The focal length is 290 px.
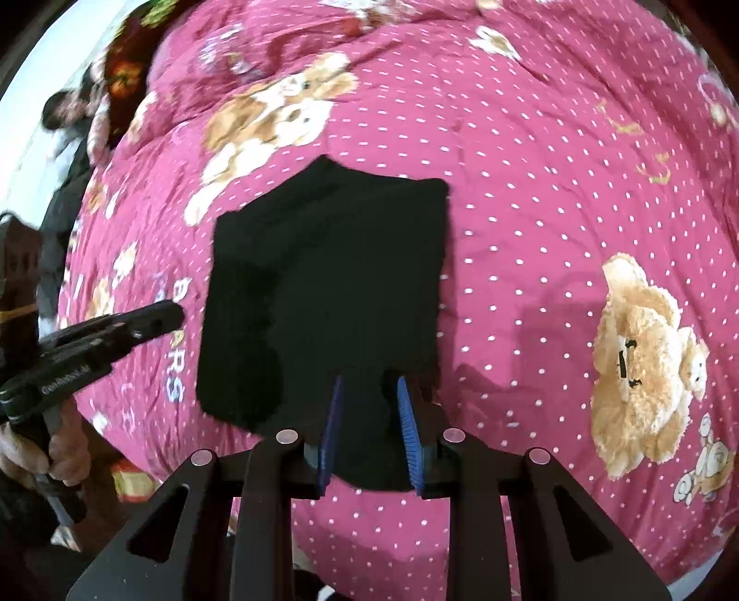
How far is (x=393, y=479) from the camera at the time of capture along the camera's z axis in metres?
0.145

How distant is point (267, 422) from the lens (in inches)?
7.69

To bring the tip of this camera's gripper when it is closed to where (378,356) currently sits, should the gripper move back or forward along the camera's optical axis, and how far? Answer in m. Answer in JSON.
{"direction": "forward", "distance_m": 0.043}

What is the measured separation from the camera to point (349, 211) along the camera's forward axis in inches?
7.93

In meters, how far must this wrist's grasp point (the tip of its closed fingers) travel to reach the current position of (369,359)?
0.045

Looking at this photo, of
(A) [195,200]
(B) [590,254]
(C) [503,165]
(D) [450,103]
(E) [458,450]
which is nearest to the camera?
(E) [458,450]

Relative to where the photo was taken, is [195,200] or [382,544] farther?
[195,200]

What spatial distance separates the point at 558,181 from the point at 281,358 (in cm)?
24.6

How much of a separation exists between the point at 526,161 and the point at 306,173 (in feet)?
0.592

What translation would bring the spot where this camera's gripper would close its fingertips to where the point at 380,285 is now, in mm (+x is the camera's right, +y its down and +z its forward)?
(7, -52, 54)

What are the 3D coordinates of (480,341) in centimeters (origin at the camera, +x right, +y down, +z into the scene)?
(7.1, 2.0, 17.0)

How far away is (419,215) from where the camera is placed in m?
0.182

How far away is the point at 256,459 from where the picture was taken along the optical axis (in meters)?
0.067

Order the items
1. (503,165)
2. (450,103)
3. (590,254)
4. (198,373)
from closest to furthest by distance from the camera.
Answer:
(590,254), (503,165), (450,103), (198,373)

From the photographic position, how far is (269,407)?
0.645ft

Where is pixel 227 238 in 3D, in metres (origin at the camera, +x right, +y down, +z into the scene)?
(-0.127, -0.064, 0.229)

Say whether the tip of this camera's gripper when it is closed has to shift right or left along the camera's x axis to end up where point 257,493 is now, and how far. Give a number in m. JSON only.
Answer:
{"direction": "left", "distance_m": 0.028}

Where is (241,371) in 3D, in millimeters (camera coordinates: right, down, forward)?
(-101, 48, 207)

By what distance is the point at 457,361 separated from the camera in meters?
0.175

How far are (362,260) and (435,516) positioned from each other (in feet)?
0.603

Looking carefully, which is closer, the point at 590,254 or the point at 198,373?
the point at 590,254

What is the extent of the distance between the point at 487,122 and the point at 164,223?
41.6cm

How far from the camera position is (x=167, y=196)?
0.328 meters

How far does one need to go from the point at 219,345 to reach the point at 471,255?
0.211 metres

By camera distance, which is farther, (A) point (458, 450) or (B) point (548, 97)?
(B) point (548, 97)

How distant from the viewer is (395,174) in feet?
0.659
